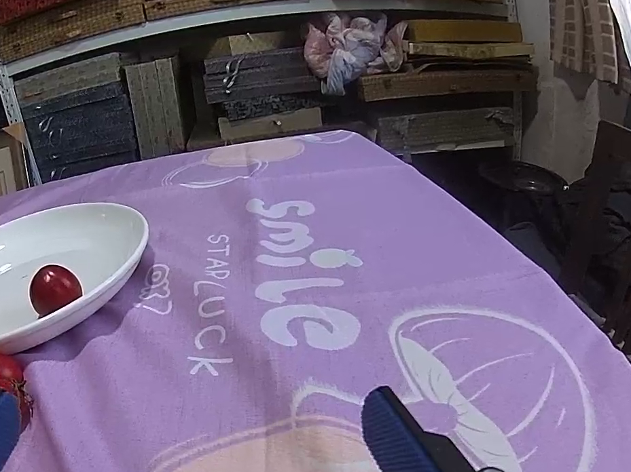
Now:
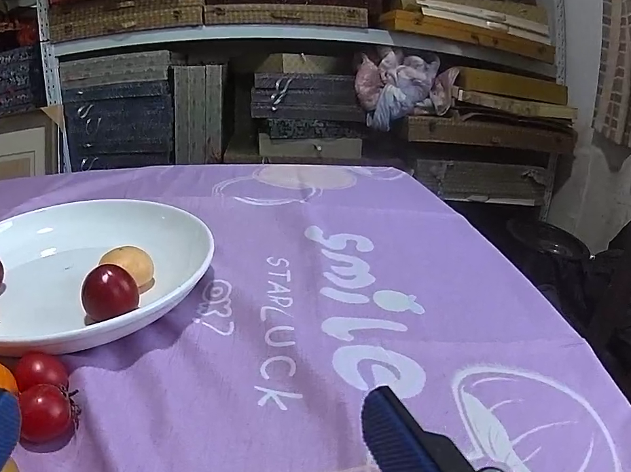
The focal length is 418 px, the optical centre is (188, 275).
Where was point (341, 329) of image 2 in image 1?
[275, 292]
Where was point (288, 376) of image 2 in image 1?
[219, 343]
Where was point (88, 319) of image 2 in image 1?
[41, 319]
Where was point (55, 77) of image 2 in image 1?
[12, 96]
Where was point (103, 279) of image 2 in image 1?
[46, 279]
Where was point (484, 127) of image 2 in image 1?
[440, 76]
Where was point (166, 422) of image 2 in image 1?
[106, 400]
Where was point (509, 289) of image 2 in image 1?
[456, 230]
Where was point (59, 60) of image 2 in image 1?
[13, 79]
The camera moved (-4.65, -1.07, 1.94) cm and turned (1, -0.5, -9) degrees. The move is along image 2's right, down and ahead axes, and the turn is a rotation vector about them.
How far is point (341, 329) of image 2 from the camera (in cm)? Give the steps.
In image 1: (275, 292)
Lens distortion: too large to triangulate
Depth: about 28.5 cm
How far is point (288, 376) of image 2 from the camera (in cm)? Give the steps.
In image 1: (219, 343)
Lens distortion: small
Without the rotation = (219, 343) rotated by (-1, 0.5, 9) degrees = (211, 355)
Disparity in x = 211 - 288 = -77 px
Pixels from centre = 211 - 188 = 23 px
Depth = (focal length * move right - pixels from centre * move ahead) / disparity = (418 * (-4.65) - 23 * 1.94) / (-77) = (-1943.7 - 44.62) / (-77) = -1988.32 / (-77) = 25.8 cm
